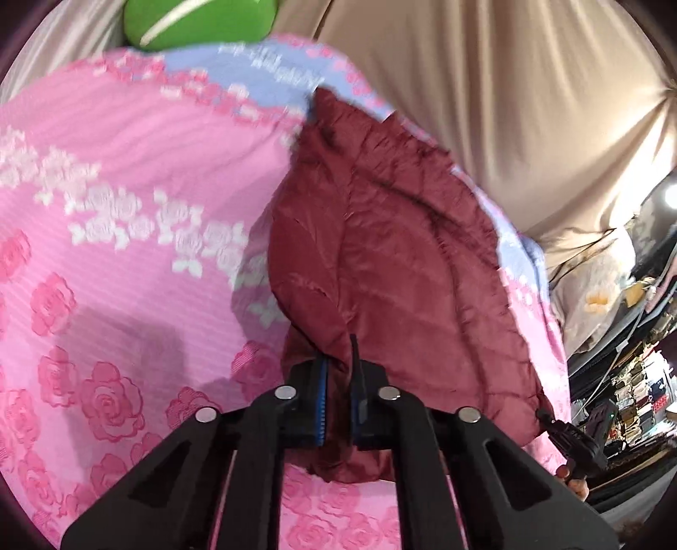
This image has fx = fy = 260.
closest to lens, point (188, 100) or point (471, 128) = point (188, 100)
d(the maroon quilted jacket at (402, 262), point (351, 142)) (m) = 0.199
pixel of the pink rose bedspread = (127, 254)
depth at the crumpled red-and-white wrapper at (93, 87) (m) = Not in this picture
